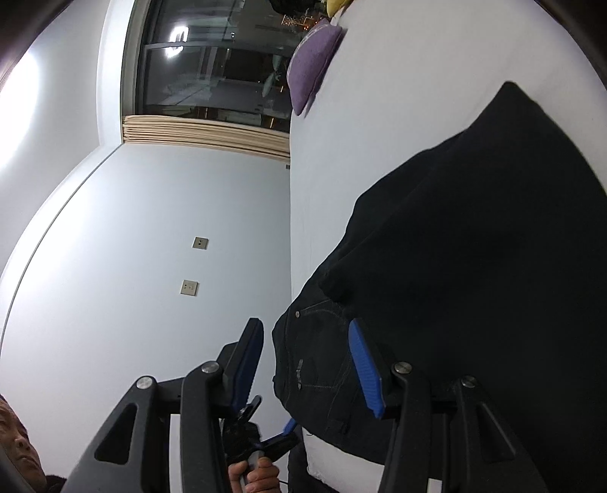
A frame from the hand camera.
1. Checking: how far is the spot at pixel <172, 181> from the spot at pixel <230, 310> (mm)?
It's about 1363 millimeters.
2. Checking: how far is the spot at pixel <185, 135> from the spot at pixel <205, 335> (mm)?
It's about 2134 millimeters.
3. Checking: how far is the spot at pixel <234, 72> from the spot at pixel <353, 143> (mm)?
It's about 3122 millimeters.
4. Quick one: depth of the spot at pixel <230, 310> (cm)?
Its depth is about 133.8 centimeters.
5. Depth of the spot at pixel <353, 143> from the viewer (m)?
Around 0.356 meters.
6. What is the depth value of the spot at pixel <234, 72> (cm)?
The spot at pixel <234, 72> sits about 222.6 centimeters away.
